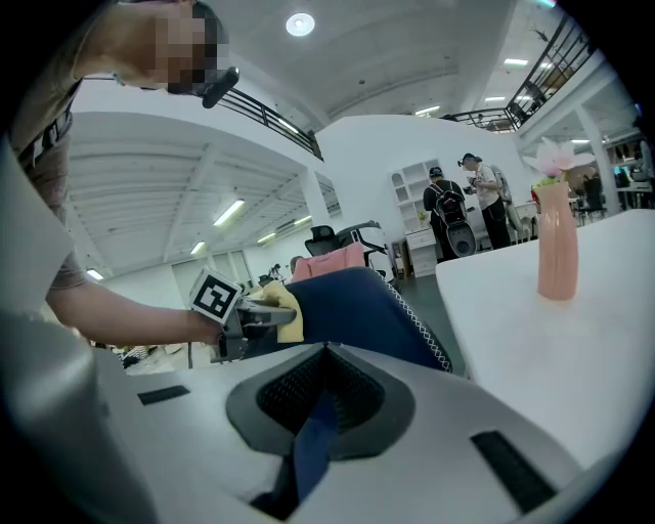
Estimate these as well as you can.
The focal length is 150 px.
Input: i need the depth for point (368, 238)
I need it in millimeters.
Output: about 1927 millimeters
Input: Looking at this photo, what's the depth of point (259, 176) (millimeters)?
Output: about 2506 millimeters
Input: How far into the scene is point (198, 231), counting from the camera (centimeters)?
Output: about 343 centimeters
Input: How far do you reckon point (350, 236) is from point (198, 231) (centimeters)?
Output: about 415 centimeters
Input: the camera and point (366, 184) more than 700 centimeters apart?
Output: no
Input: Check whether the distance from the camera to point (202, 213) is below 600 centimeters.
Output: yes
